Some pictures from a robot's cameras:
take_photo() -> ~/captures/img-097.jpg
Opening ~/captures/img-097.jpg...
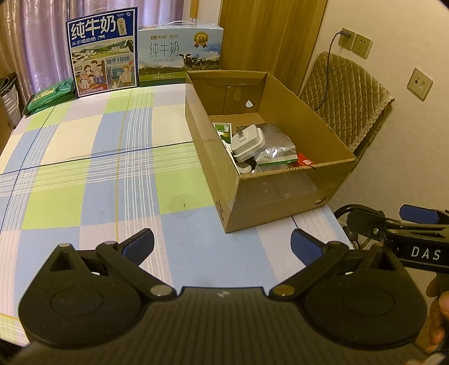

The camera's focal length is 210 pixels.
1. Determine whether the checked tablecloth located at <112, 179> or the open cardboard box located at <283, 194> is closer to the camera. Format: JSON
{"answer": "open cardboard box"}
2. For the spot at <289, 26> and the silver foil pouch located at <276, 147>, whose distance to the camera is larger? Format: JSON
{"answer": "spot at <289, 26>"}
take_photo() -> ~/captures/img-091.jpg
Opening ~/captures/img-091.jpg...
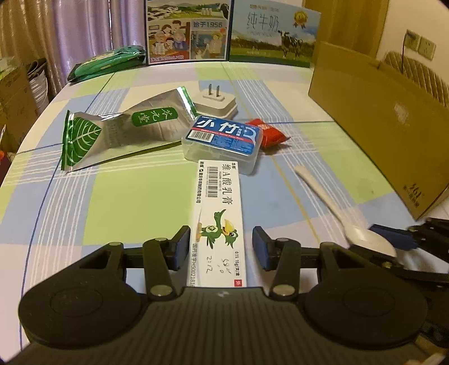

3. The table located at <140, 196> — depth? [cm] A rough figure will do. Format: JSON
{"answer_cm": 20}
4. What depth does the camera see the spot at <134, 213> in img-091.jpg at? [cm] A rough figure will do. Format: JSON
{"answer_cm": 18}
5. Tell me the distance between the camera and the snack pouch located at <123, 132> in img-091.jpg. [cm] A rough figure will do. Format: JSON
{"answer_cm": 22}
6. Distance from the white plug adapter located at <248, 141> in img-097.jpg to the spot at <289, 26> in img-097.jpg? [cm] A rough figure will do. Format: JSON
{"answer_cm": 74}
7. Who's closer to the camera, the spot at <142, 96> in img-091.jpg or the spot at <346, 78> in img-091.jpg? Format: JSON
{"answer": "spot at <346, 78> in img-091.jpg"}
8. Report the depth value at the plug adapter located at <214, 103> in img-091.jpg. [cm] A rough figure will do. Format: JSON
{"answer_cm": 28}
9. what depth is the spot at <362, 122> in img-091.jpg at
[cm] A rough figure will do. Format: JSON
{"answer_cm": 27}
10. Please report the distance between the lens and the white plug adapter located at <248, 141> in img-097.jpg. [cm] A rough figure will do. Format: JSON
{"answer_cm": 36}
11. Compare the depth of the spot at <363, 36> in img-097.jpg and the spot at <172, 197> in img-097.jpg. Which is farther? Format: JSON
{"answer": "spot at <363, 36> in img-097.jpg"}
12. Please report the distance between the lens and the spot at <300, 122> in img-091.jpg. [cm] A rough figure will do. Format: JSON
{"answer_cm": 32}
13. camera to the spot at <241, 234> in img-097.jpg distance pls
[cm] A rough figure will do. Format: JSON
{"answer_cm": 32}
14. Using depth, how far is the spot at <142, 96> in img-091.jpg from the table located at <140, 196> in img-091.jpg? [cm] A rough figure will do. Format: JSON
{"answer_cm": 24}
